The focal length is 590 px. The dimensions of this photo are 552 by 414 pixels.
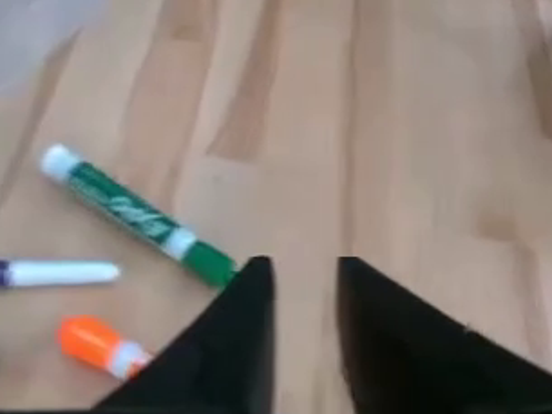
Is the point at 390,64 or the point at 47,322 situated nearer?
the point at 47,322

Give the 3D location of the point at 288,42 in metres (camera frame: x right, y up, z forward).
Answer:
(0.009, 0.118, 0.419)

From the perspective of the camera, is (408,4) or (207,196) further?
(408,4)

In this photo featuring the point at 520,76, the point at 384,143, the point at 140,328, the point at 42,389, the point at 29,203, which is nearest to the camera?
the point at 42,389

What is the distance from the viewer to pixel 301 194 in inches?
13.81

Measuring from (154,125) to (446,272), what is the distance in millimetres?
193

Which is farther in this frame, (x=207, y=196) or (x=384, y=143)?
(x=384, y=143)

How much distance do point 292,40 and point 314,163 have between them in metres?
0.108

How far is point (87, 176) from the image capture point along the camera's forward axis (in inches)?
12.10

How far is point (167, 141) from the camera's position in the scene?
0.350 meters

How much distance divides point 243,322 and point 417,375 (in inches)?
0.90

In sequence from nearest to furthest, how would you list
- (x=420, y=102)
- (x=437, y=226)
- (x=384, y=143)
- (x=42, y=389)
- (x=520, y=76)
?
(x=42, y=389), (x=437, y=226), (x=384, y=143), (x=420, y=102), (x=520, y=76)

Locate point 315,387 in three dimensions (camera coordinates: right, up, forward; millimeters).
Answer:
(19, -88, 291)

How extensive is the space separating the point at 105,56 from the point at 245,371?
346 millimetres

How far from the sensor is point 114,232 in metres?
0.311

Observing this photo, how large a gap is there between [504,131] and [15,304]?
1.093 ft

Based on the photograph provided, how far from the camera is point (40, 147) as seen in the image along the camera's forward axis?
1.077 ft

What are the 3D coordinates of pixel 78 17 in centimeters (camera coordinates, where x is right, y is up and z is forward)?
(-12.7, 12.3, 37.1)

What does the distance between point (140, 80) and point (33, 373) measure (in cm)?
18.9

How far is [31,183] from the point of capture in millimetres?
315

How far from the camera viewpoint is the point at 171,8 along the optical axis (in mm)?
412

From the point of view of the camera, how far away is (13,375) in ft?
0.864

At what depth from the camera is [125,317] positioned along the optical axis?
289mm
